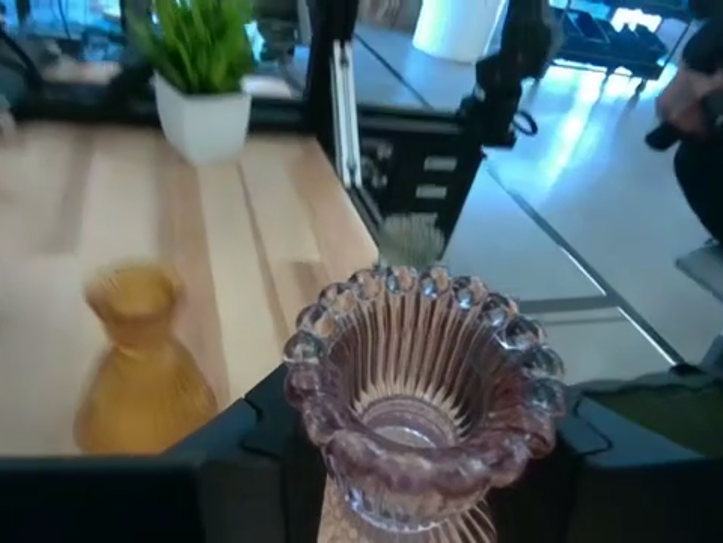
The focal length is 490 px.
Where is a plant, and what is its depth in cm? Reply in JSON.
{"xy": [195, 46], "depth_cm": 46.6}
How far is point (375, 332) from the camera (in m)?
0.086
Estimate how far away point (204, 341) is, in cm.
34.6
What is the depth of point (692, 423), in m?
0.646
